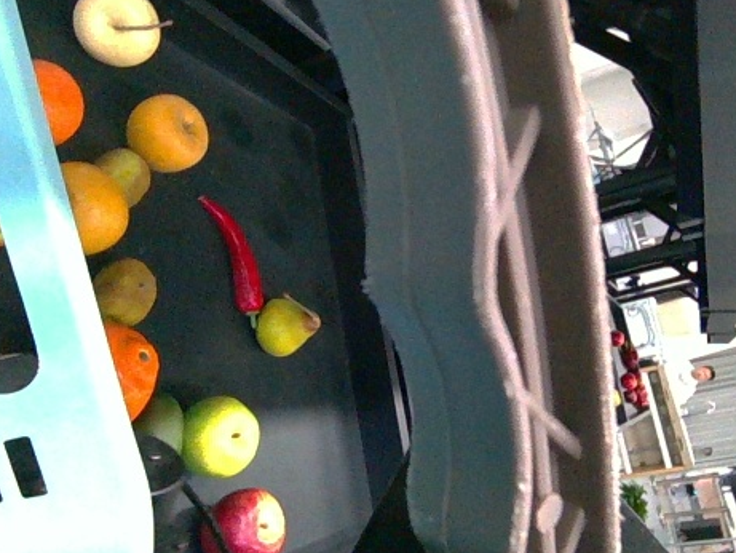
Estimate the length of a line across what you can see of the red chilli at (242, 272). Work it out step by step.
True size ≈ 14.2 cm
Edge pixels: (218, 201), (256, 312)
Size in the image = √((256 − 218)² + (312 − 201)²) = 117 px
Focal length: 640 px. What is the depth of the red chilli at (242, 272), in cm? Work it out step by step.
Depth = focal length × true size / size in the image = 640 × 14.2 / 117 = 77.7 cm
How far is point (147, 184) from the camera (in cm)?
63.8
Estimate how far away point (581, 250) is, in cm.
6.3
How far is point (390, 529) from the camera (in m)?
0.073
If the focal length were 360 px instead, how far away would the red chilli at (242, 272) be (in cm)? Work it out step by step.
Depth = focal length × true size / size in the image = 360 × 14.2 / 117 = 43.7 cm
